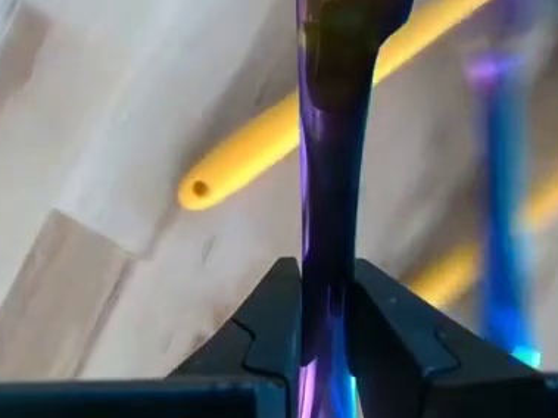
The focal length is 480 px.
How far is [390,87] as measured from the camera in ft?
0.597

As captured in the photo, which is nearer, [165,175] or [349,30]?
[349,30]

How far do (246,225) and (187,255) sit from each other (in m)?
0.027

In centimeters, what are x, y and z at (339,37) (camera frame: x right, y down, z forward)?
(1.0, -2.9, 7.9)

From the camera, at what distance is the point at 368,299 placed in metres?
0.082

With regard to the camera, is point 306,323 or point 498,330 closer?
point 306,323

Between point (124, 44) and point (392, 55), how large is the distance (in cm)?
9.9

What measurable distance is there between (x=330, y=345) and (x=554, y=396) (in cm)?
6.3

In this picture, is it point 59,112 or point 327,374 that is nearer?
point 327,374

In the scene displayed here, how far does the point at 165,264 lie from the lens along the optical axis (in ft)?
0.633

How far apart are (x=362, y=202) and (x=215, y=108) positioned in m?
0.068

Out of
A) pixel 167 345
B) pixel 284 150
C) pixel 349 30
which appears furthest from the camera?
pixel 167 345

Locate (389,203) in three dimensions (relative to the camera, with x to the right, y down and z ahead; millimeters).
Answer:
(44, -2, 190)

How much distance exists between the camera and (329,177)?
0.089 metres

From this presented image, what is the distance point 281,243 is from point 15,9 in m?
0.133

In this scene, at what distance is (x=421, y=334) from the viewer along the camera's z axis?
0.069 m

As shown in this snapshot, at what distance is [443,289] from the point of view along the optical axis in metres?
0.189

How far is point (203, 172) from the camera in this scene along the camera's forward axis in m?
0.178

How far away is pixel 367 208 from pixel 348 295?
0.101m

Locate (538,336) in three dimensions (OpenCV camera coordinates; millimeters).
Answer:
(110, 54, 202)

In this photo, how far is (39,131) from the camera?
18.2 centimetres

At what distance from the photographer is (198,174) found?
0.178 m

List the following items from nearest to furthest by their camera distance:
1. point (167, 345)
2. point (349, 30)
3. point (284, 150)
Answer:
1. point (349, 30)
2. point (284, 150)
3. point (167, 345)
